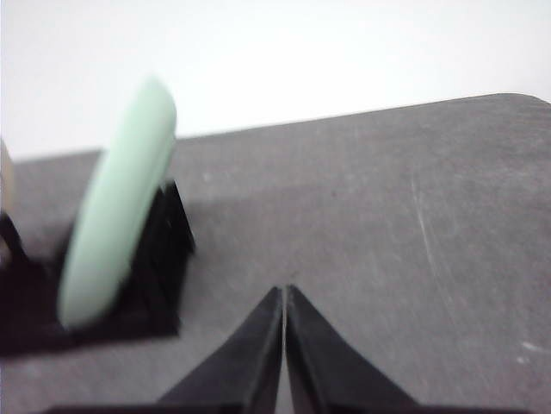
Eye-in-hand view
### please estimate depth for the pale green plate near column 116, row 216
About 24.5 cm from the camera.

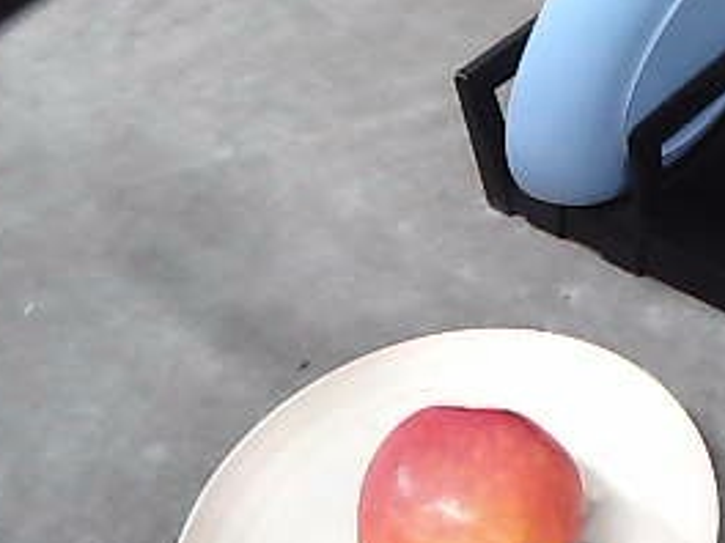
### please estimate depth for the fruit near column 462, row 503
About 39.6 cm from the camera.

